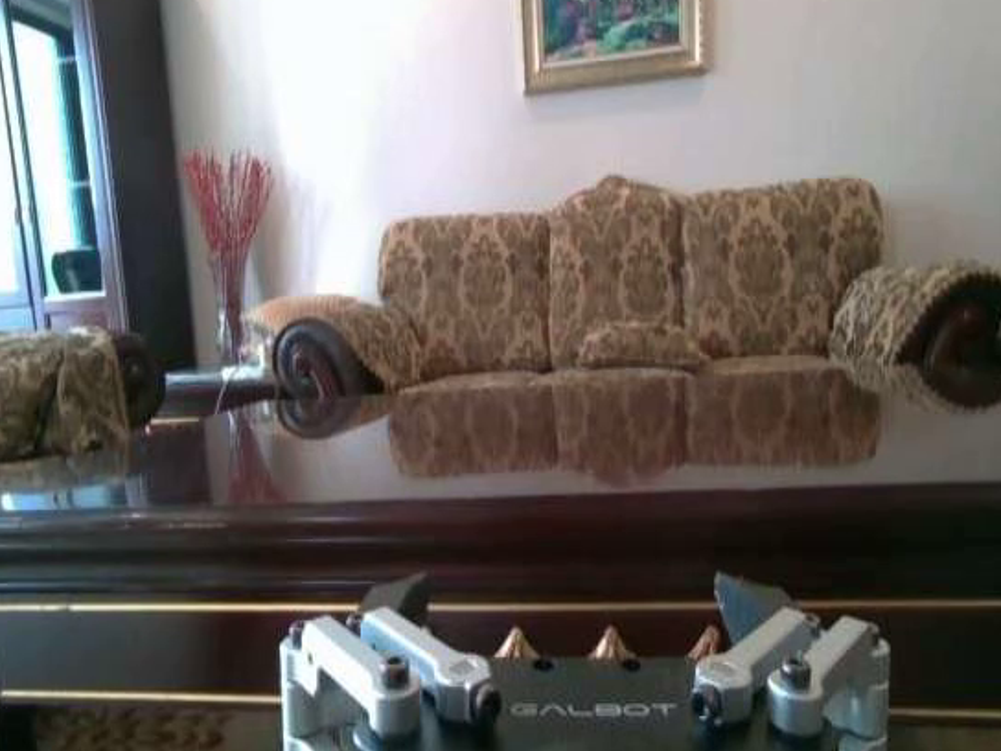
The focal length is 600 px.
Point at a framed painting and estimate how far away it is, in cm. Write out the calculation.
Location: (613, 11)
Edge pixels: (522, 18), (703, 15)
Apparent span = √((703 - 522)² + (18 - 15)²) = 181 px
True span ≈ 78.9 cm
Depth = focal length × true span / apparent span = 600 × 78.9 / 181 = 261.5 cm
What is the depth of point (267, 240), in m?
2.97
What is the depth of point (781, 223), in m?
2.30
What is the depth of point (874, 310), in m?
1.92
